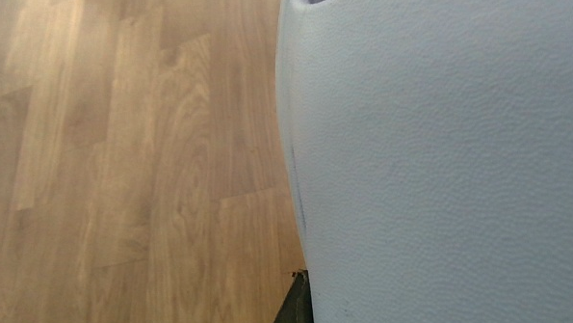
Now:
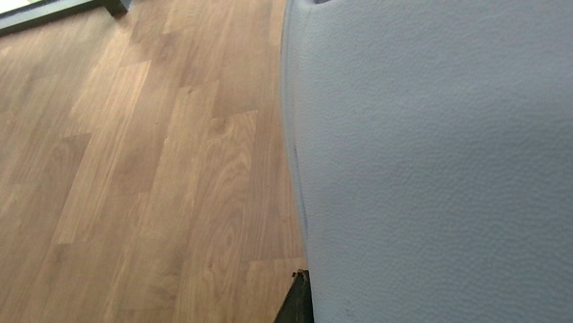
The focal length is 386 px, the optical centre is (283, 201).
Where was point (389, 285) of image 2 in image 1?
moved
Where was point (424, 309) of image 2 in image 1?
moved
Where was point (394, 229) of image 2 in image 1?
moved
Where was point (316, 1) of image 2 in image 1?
moved
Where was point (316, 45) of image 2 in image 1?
moved
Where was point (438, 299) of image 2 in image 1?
moved
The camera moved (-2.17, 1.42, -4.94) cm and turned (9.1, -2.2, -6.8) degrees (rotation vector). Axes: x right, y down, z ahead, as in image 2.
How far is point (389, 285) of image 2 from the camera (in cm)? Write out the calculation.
Match in image 1: it moved, so can't triangulate
Depth ≈ 6.5 cm
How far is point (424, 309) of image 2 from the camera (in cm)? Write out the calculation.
Match in image 1: it moved, so can't triangulate
Depth ≈ 6.2 cm
